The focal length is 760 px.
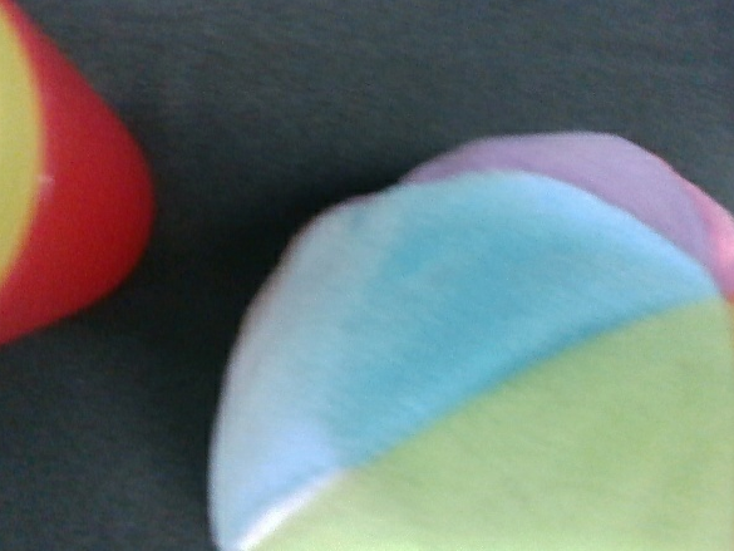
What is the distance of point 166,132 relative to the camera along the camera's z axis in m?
0.20

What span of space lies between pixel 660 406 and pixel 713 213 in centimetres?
3.9

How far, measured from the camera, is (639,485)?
0.09 m

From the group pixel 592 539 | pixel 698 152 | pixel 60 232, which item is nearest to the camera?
pixel 592 539

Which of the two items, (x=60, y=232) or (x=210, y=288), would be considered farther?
(x=210, y=288)

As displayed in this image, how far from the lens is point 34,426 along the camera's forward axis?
19.9 cm

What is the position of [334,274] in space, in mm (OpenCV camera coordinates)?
(-5, 0, 116)

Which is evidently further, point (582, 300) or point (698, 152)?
point (698, 152)

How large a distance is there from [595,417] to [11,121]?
8.5cm

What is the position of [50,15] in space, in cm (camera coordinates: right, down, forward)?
(-8.0, -6.6, 19.8)

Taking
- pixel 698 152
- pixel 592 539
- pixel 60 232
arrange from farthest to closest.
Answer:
pixel 698 152 > pixel 60 232 > pixel 592 539

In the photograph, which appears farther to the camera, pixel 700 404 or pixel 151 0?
pixel 151 0

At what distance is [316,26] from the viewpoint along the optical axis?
0.20 meters

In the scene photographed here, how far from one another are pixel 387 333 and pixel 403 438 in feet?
0.05

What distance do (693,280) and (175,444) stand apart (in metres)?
0.14

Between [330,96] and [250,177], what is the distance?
0.03m

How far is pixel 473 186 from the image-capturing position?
11.1 cm

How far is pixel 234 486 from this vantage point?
11.5cm

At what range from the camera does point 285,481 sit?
0.10 metres

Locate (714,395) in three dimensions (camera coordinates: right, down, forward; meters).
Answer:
(0.043, 0.015, 0.094)

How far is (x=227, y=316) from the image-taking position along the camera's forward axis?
19.7 centimetres

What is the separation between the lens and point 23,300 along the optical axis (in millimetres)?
124

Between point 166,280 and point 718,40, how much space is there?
0.499 feet
